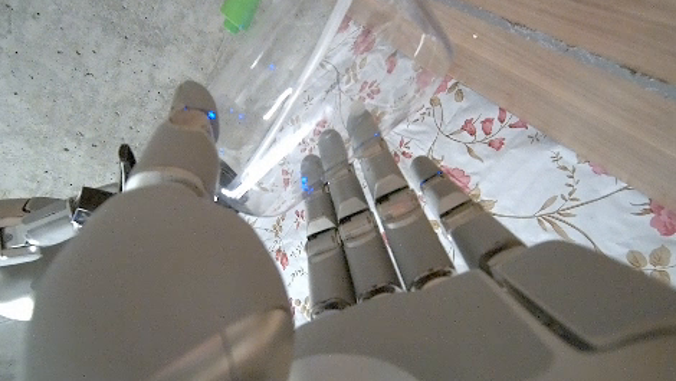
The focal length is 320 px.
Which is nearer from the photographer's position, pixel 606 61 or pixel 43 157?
pixel 606 61

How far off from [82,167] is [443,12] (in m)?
0.837

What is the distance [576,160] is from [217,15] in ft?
2.394

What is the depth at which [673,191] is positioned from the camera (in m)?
0.333

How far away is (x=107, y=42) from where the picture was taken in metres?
0.647

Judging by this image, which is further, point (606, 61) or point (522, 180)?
point (522, 180)

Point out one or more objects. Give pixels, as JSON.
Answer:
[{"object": "bottle", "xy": [315, 76]}]

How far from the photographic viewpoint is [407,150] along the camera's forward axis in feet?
2.043

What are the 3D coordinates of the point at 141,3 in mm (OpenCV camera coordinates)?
(-398, -344, 648)

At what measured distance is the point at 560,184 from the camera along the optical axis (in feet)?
1.519

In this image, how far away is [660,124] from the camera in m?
0.244

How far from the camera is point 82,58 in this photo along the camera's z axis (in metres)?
0.636

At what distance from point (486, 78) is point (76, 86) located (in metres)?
0.775

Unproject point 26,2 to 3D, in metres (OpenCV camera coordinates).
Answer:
(-0.551, -0.304, 0.552)

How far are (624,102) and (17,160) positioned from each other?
99.6 centimetres

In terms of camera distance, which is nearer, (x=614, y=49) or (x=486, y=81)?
(x=614, y=49)

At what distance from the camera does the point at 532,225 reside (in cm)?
47.5

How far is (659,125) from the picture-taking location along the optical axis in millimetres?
247
